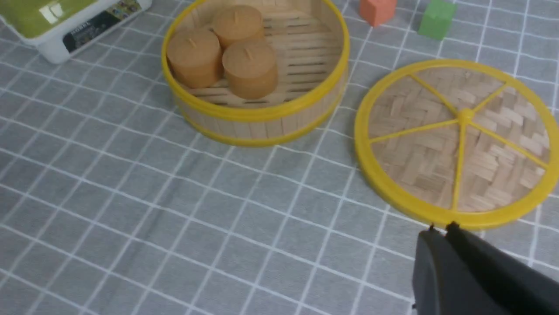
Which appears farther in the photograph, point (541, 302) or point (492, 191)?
point (492, 191)

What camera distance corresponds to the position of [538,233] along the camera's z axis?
1.305 ft

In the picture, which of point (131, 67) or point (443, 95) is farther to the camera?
point (131, 67)

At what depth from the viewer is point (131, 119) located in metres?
0.510

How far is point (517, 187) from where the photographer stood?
40.2cm

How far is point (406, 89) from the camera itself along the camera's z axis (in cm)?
46.5

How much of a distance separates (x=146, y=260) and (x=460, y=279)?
1.253 ft

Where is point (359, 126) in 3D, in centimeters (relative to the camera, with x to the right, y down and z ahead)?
(9.0, -3.9, 45.3)

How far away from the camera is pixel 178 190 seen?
45.1 cm

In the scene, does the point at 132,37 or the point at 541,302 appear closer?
the point at 541,302

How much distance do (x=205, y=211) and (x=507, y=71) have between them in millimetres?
407

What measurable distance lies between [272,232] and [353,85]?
0.712 feet

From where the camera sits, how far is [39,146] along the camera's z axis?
502mm

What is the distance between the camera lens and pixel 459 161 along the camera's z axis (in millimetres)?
411

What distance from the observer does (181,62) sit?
44.6cm

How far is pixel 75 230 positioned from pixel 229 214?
0.171 m

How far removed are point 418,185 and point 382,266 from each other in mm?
91

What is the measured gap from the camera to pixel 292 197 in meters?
0.437

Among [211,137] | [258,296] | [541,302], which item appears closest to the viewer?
[541,302]

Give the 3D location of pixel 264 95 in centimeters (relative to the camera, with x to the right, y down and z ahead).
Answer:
(-1.8, -7.6, 46.2)

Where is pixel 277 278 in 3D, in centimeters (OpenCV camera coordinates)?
(-0.3, 11.8, 39.5)

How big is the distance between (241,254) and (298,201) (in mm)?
83

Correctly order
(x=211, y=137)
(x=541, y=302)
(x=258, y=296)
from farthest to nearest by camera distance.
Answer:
1. (x=211, y=137)
2. (x=258, y=296)
3. (x=541, y=302)
